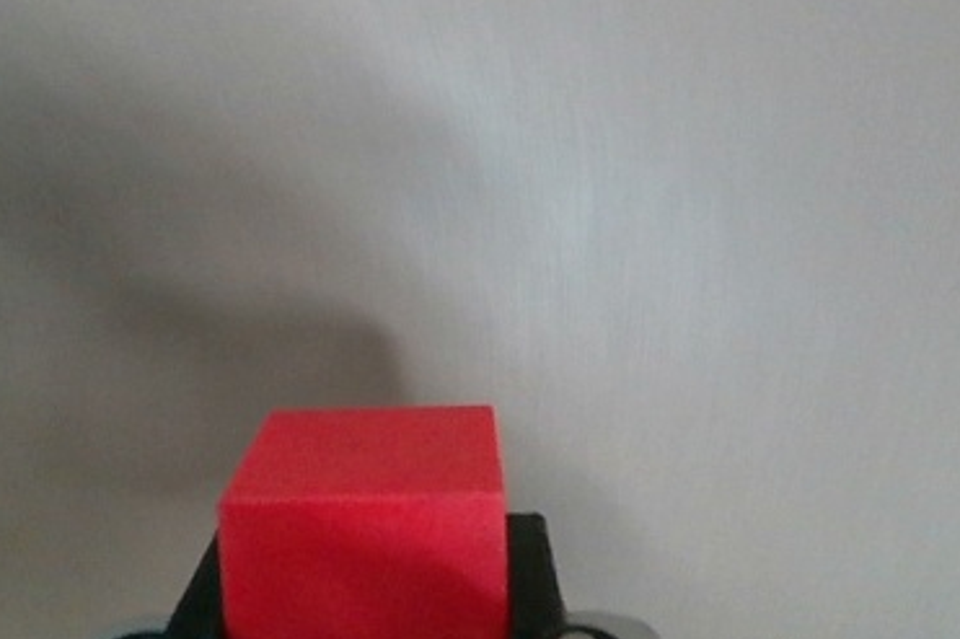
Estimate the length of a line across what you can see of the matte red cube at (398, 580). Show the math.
Actual size ≈ 3.4 cm
Edge pixels: (225, 585), (509, 578)
Apparent size = √((509 - 225)² + (585 - 578)²) = 284 px
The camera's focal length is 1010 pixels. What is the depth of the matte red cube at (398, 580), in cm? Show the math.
Distance from the camera = focal length × actual size / apparent size = 1010 × 3.4 / 284 = 12.1 cm
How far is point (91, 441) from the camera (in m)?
0.19
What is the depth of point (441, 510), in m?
0.12
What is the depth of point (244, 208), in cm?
19.4
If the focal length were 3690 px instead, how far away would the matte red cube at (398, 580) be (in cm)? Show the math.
Distance from the camera = focal length × actual size / apparent size = 3690 × 3.4 / 284 = 44.2 cm
